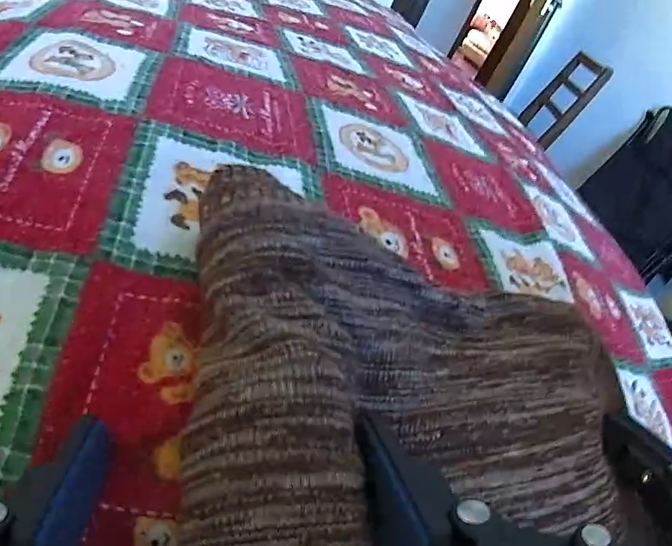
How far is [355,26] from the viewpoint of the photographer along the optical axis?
553 millimetres

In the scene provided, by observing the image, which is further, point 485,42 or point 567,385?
point 485,42

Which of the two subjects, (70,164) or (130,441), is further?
(70,164)

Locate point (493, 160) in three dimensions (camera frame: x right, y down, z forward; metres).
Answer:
(0.149, -0.102, 0.397)

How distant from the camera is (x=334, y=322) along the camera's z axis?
116mm

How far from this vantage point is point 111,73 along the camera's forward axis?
0.22m

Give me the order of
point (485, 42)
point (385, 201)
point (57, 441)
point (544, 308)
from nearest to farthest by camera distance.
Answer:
point (57, 441), point (544, 308), point (385, 201), point (485, 42)

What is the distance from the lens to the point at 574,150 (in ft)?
6.74

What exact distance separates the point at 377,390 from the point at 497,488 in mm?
52

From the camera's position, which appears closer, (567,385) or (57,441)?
(57,441)

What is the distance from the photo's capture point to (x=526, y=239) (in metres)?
0.31

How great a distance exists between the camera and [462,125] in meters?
0.43

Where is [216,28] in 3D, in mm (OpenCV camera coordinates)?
(-94, -219, 355)

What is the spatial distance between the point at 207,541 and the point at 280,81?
30.5 centimetres

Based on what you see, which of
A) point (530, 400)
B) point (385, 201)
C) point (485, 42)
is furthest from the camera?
point (485, 42)

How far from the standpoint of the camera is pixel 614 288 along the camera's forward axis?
35.5 cm

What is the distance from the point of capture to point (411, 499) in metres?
0.08

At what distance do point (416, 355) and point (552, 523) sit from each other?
7.5 centimetres

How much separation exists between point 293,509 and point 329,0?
73.1cm

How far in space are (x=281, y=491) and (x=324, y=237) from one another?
7.9 centimetres

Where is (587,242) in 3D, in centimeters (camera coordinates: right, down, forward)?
(24.7, -3.2, 39.4)

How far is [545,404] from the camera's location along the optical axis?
148 mm

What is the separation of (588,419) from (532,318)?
47 millimetres
